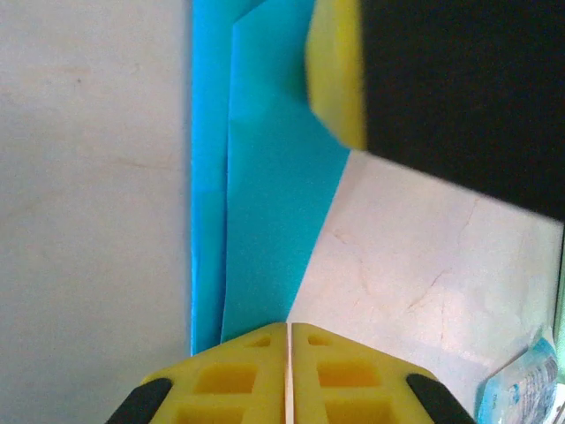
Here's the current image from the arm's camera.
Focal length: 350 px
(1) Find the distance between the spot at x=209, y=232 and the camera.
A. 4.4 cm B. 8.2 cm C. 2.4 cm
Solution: B
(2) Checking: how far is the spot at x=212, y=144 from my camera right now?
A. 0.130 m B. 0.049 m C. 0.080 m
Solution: C
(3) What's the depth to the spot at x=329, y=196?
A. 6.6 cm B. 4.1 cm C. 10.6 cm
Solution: C
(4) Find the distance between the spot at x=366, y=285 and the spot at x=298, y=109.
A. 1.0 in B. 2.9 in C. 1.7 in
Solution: B
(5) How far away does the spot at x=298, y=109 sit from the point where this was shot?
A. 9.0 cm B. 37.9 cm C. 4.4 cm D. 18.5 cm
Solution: A
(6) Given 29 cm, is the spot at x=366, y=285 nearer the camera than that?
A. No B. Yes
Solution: B
